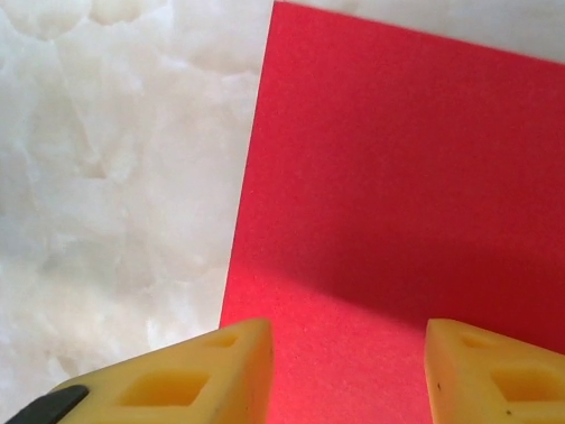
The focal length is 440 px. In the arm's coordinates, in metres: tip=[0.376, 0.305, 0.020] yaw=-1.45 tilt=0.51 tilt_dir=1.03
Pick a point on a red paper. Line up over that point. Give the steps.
Red paper: pixel (433, 176)
Going straight down, the gripper lands at: (364, 323)
Offset right in the picture ≈ 0.014 m
Offset up in the picture ≈ 0.036 m
Picture right, in the arm's axes = (cos(yaw), sin(yaw)) = (cos(-1.45), sin(-1.45)) = (0.121, -0.993)
Picture up, in the arm's axes = (-sin(yaw), cos(yaw)) = (0.993, 0.121)
Move = offset right × picture right + offset up × picture up = 0.014 × (0.121, -0.993) + 0.036 × (0.993, 0.121) = (0.037, -0.010) m
Target = tip + move = (0.376, 0.305) + (0.037, -0.010) = (0.413, 0.295) m
Length of the move = √(0.037² + (-0.010)²) = 0.038 m
Lined up before moving (within 0.02 m)? 0.038 ≥ 0.02, so no
